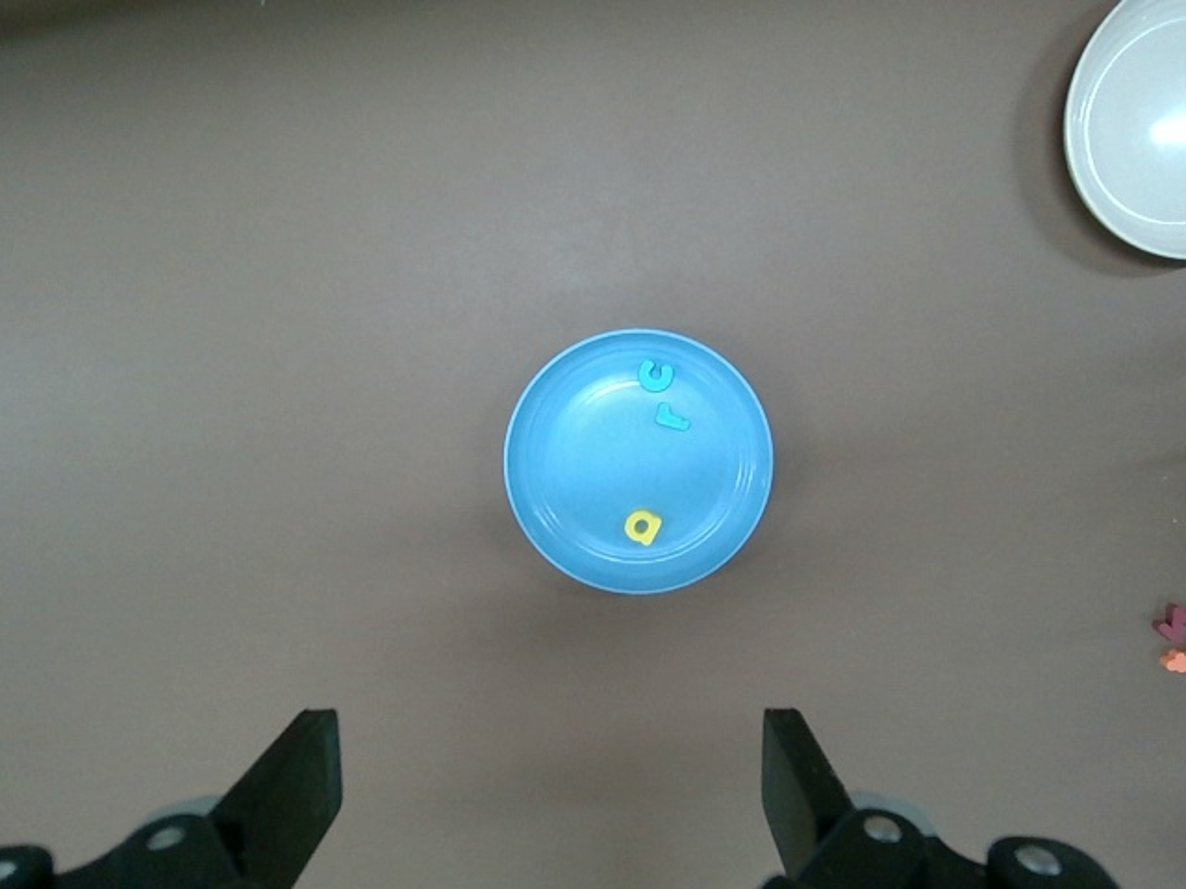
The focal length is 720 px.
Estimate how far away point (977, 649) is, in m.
0.57
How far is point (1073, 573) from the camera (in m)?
0.56
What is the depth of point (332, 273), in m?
0.54
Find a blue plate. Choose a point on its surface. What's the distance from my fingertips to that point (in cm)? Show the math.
Where the fingertips would meet: pixel (553, 724), depth ≈ 16.4 cm
Blue plate: pixel (640, 449), depth ≈ 54.7 cm
Ahead = object depth − fingertip depth = 54.7 − 16.4 = 38.3 cm
Right of the fingertips ≈ 4.2 cm
Down from the fingertips ≈ -6.5 cm
Straight-line distance = √(ahead² + right² + down²) = √(38.3² + 4.2² + (-6.5)²) = 39.1 cm
